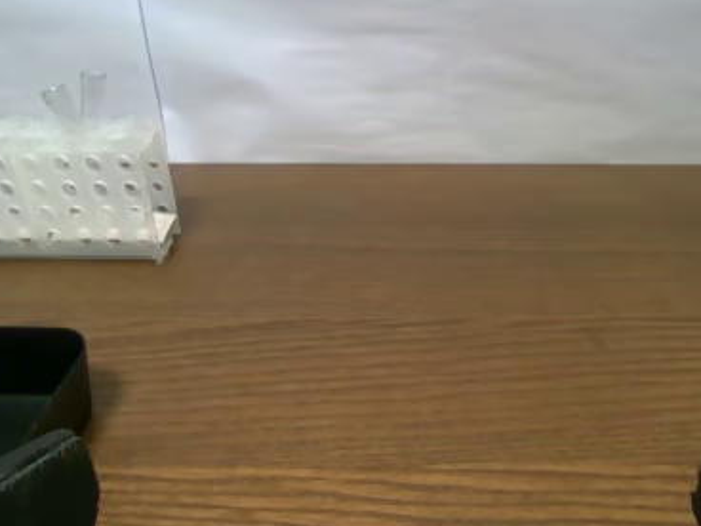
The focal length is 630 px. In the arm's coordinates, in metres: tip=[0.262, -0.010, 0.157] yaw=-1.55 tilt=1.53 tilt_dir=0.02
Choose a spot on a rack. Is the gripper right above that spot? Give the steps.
Rack: at (29, 187)
Where the gripper would land: below the image
Error right in the image ≈ -0.257 m
Error up in the image ≈ 0.331 m
Image right, in the arm's axes = (cos(yaw), sin(yaw)) = (cos(-1.55), sin(-1.55)) = (0.021, -1.000)
Image up, in the arm's axes = (-sin(yaw), cos(yaw)) = (1.000, 0.021)
Move = error right × image right + error up × image up = -0.257 × (0.021, -1.000) + 0.331 × (1.000, 0.021) = (0.326, 0.264) m
Goal = tip + move = (0.262, -0.010) + (0.326, 0.264) = (0.588, 0.254) m
Distance to move = √(0.326² + 0.264²) = 0.419 m
Lined up (within 0.02 m)? 0.419 ≥ 0.02, so no
